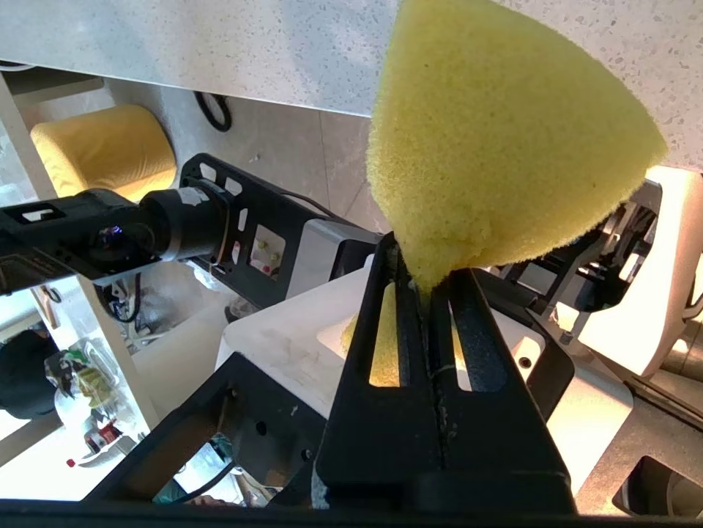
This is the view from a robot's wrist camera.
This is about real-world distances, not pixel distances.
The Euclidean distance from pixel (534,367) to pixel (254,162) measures 1.6 meters.
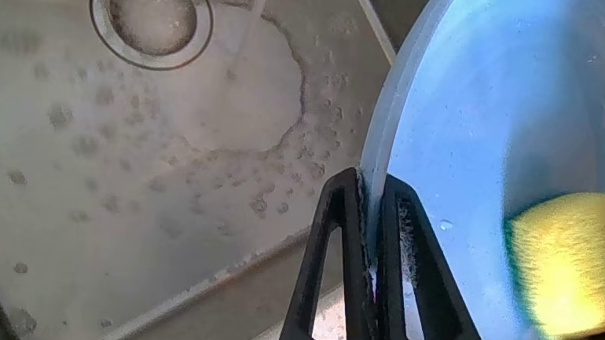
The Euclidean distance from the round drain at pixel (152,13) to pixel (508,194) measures 0.4 meters.
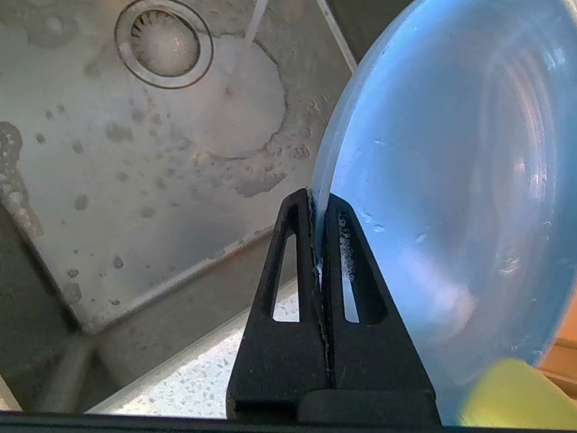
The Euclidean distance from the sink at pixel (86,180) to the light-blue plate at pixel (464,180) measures 0.4 meters.
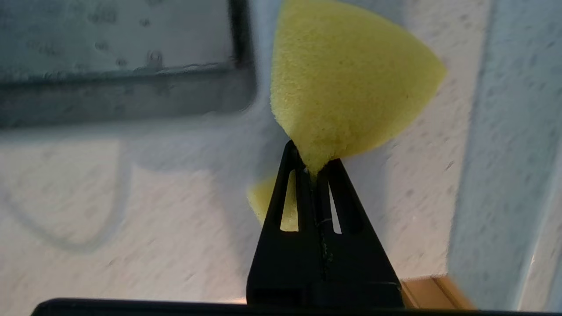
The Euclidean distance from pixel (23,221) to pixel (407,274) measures 0.2 meters.
